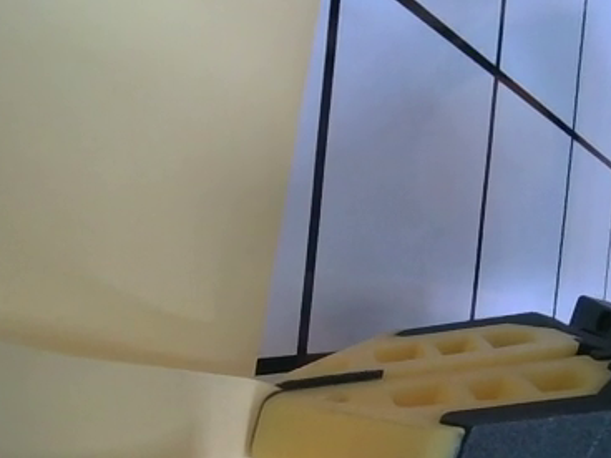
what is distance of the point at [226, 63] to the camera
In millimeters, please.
135 mm
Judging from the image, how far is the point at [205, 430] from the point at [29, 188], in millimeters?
60 mm
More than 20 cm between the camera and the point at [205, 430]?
no
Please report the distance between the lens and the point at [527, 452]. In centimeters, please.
9.6 cm
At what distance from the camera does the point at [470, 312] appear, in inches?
9.3 in
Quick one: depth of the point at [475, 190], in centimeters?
23.3 cm
